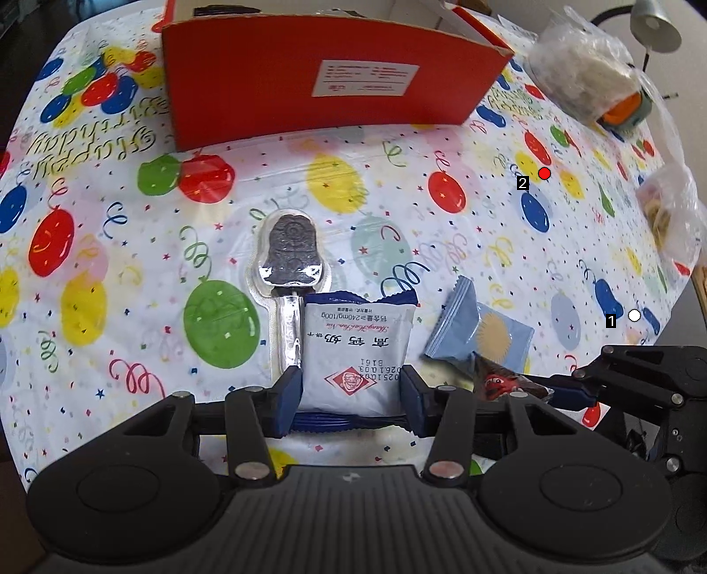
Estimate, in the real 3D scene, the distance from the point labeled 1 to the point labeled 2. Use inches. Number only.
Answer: 8.3
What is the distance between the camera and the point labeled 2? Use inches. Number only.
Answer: 12.7
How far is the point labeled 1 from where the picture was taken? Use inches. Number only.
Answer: 11.6
